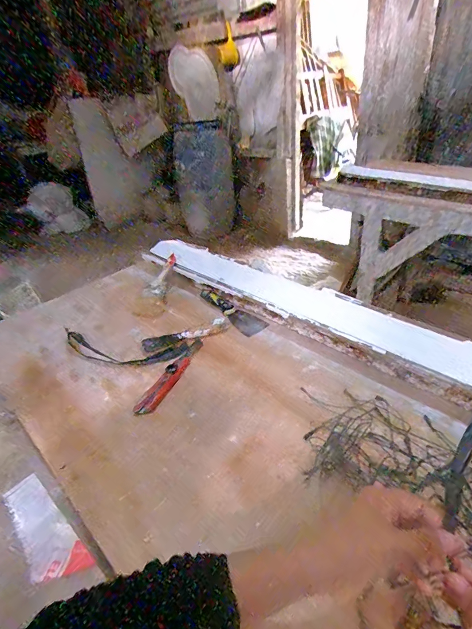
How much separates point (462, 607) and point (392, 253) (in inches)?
51.05

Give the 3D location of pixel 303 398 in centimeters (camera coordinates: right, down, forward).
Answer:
(10.6, 13.3, 55.2)

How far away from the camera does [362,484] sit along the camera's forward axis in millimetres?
430

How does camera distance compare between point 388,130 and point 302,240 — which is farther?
point 302,240

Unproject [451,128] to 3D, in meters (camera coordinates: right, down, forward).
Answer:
(1.144, -0.989, 1.855)

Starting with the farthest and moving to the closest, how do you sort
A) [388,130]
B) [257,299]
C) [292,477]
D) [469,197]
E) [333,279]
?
1. [333,279]
2. [388,130]
3. [469,197]
4. [257,299]
5. [292,477]

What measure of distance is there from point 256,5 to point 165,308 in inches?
96.63

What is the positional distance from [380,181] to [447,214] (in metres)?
0.28

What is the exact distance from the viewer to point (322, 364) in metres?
0.62

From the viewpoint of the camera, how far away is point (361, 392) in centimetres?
55.1

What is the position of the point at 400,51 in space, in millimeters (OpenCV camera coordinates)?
(828, -1324, 1763)

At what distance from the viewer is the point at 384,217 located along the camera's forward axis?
1.34 metres

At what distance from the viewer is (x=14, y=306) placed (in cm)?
76.5

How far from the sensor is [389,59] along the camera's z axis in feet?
5.98

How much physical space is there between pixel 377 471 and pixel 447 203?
109.6 cm

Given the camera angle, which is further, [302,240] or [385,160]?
[302,240]

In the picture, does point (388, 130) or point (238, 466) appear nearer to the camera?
point (238, 466)

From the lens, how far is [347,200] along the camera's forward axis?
143.9cm

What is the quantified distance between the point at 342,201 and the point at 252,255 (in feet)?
4.38

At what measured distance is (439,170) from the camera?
191.5cm

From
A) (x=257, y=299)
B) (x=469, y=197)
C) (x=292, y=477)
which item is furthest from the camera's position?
(x=469, y=197)

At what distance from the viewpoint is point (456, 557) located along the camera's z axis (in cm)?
27.9

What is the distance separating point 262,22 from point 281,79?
1.257ft
